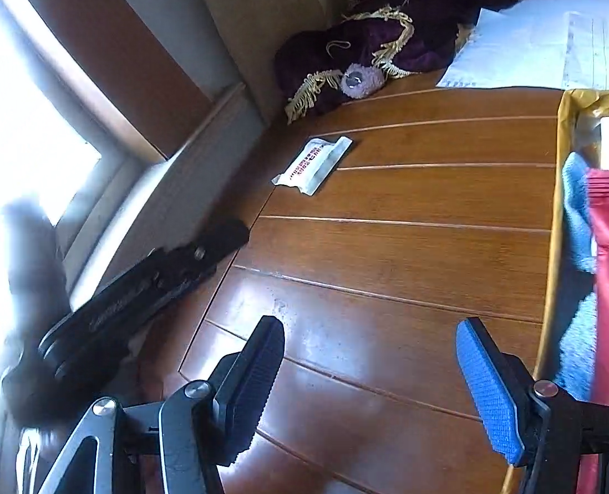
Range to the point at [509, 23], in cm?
33.6 centimeters
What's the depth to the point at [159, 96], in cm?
37.4 centimeters
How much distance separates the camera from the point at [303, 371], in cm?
23.6 centimeters
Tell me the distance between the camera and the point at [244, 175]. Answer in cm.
46.0 centimeters
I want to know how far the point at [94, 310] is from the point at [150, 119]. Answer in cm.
32.5 centimeters
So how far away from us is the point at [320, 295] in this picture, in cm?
26.6 centimeters
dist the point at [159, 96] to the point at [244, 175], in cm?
16.2 centimeters
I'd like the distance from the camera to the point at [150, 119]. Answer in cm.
37.3 centimeters
